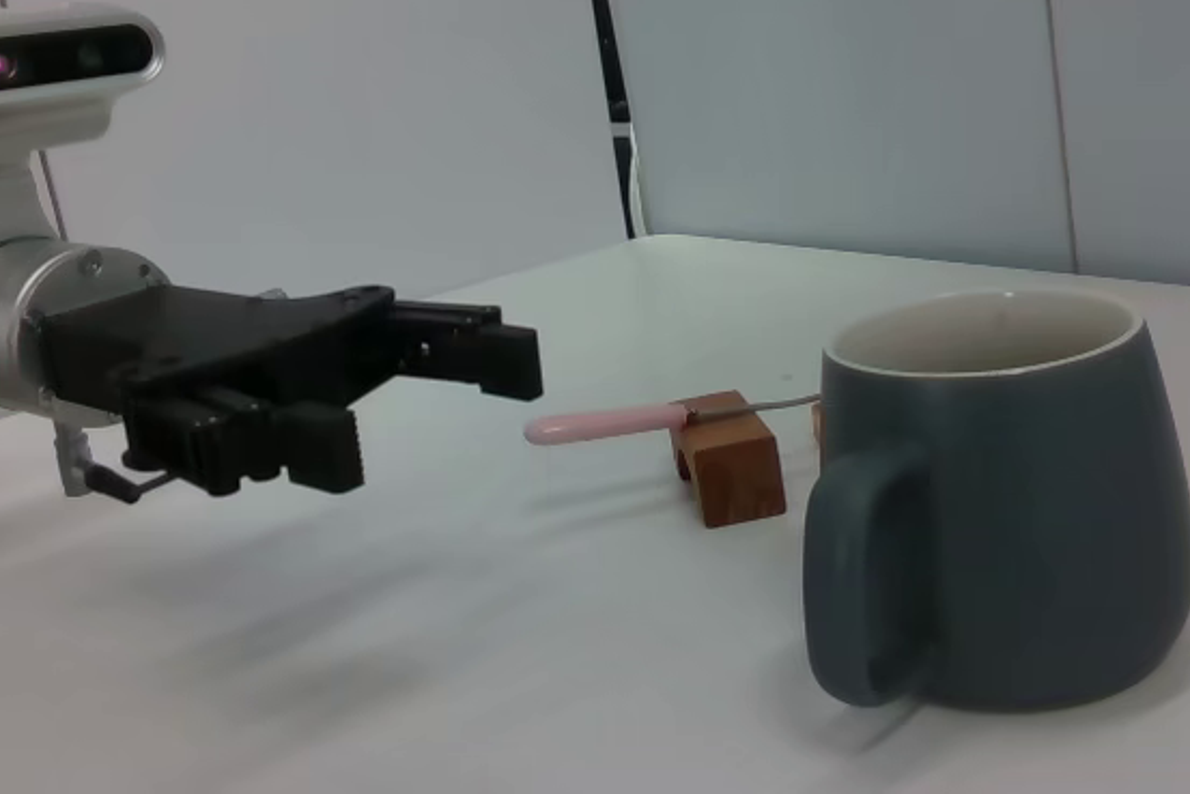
Prompt: need width of the cup
In mm, please.
Response: 96 mm.

Prompt: Do you think the cup or the spoon is closer to the camera?
Response: The cup.

